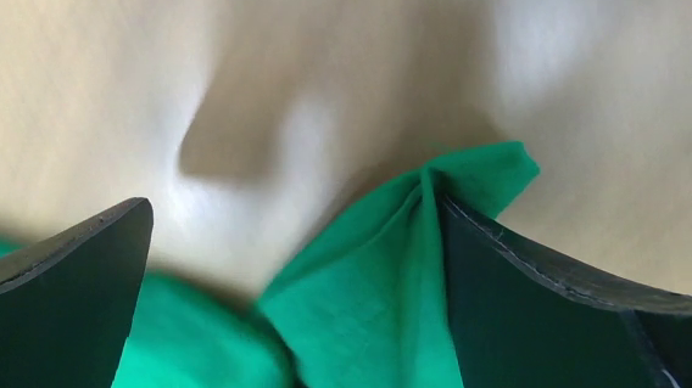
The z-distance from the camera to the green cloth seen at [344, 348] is 17 centimetres.
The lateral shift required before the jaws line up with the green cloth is 2 centimetres right.
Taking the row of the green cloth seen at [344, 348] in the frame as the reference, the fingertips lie above it.
